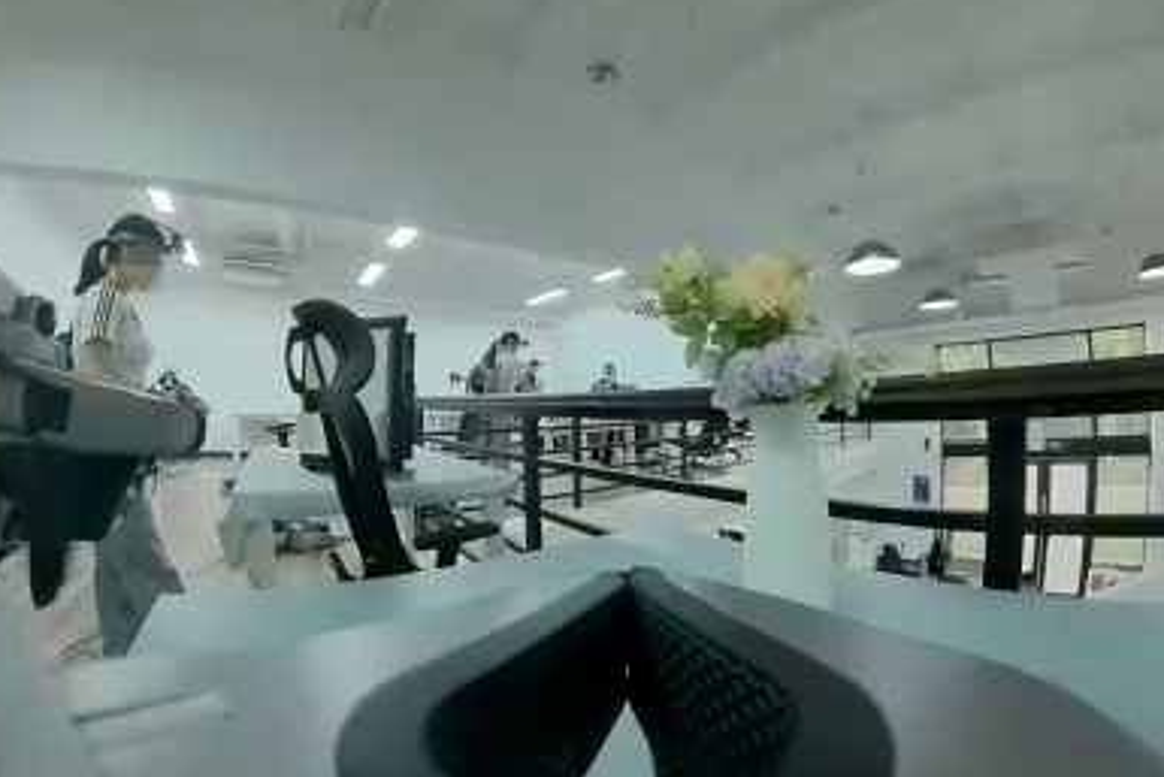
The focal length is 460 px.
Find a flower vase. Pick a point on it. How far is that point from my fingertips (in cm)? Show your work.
Where the fingertips would meet: pixel (610, 569), depth ~ 10.7 cm
Flower vase: pixel (787, 527), depth ~ 42.7 cm
Forward = object depth - fingertip depth = 42.7 - 10.7 = 32.0 cm
Right of the fingertips ~ 15.4 cm
Down from the fingertips ~ 11.9 cm
Total distance = sqrt(forward**2 + right**2 + down**2) = sqrt(32.0**2 + 15.4**2 + 11.9**2) = 37.5 cm
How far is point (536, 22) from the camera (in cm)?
273.1
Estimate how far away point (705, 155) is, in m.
4.42
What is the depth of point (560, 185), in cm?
351.8
